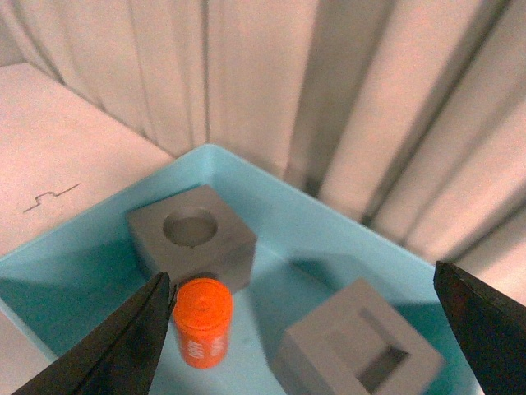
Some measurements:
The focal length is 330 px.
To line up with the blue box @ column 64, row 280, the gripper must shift left.
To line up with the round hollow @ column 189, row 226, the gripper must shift left.
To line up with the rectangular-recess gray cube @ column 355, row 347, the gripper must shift right.
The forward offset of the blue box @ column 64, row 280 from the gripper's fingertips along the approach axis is 5 inches.
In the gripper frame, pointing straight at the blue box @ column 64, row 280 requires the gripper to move down.
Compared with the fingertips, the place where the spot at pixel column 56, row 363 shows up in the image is lower.
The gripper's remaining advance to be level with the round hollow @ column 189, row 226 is 7 inches.
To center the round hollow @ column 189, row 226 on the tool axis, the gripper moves 3 inches left and 4 inches down.
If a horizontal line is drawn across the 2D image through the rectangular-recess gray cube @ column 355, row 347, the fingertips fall above it.
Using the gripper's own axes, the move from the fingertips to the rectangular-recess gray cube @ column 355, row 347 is 2 inches right, 6 inches down and 3 inches forward.
